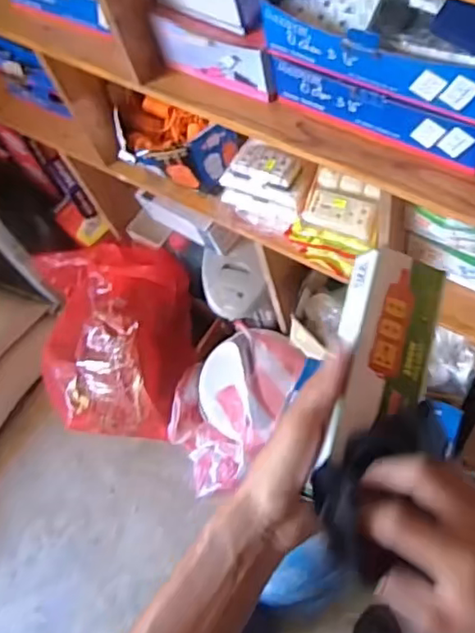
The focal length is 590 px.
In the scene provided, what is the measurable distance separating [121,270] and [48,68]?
1.778 ft

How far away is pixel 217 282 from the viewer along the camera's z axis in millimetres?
1334

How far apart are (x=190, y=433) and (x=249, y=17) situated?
96.2 centimetres

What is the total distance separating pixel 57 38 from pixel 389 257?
75.8 cm

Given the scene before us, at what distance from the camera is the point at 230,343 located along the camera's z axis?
142.1 cm

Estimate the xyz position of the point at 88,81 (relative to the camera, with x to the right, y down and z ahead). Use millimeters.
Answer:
(-249, -420, 1053)

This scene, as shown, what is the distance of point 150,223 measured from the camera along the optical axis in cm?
152.3

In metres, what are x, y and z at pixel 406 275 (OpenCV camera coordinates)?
(0.128, -0.033, 0.418)

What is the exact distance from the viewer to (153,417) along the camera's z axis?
151.0cm

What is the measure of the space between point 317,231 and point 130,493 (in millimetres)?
1015

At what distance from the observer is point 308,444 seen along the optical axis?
15.68 inches

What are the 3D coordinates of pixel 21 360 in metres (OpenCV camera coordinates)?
(-0.548, 0.100, 1.714)

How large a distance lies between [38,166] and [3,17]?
1.776 feet

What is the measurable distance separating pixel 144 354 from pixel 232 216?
53.8 cm

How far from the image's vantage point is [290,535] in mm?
417

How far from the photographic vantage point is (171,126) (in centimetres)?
108.2

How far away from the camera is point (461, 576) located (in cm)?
31.7

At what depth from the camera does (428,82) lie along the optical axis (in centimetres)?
59.0
